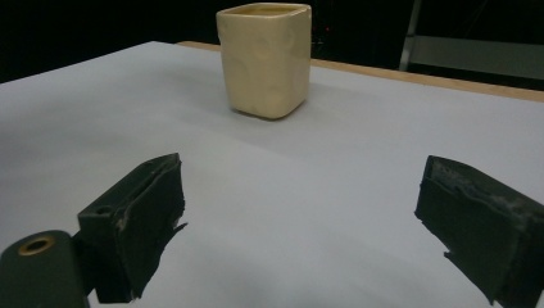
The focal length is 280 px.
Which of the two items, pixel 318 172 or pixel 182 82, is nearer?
pixel 318 172

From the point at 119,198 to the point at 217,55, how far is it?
20.72 inches

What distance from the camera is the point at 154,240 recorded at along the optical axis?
7.5 centimetres

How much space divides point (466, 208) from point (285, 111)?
251 millimetres

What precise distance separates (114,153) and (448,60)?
66.62 inches

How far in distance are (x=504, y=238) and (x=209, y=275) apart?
0.151 metres

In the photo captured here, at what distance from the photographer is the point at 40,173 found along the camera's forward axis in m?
0.261

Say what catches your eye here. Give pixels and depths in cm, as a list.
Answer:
- cup (267,59): 27.4 cm

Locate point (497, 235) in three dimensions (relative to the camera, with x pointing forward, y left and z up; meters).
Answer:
(0.063, -0.051, -0.019)

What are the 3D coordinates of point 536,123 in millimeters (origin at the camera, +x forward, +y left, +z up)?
(288, -276, 31)

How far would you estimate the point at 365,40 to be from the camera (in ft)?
5.383

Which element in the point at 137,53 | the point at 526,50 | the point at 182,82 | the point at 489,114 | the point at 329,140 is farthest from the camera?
the point at 526,50

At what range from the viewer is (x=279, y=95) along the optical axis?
11.68 inches

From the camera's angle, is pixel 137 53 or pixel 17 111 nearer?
pixel 17 111

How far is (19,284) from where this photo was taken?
0.049m

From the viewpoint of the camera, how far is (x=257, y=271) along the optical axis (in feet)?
0.559

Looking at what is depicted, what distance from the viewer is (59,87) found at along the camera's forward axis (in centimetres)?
44.2

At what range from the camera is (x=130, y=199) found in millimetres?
66
